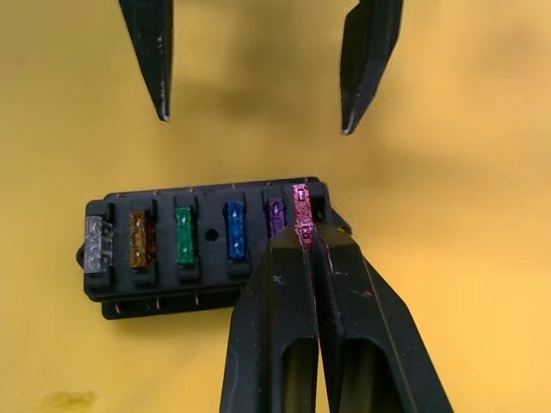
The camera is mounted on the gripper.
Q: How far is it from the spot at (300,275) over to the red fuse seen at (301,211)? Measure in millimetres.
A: 44 mm
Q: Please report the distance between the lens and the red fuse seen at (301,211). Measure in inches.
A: 4 in
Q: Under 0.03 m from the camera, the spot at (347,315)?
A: nope
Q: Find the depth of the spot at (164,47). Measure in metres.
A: 0.11 m
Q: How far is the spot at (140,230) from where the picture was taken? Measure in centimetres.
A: 12 cm
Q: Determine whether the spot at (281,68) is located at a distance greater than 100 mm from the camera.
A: yep
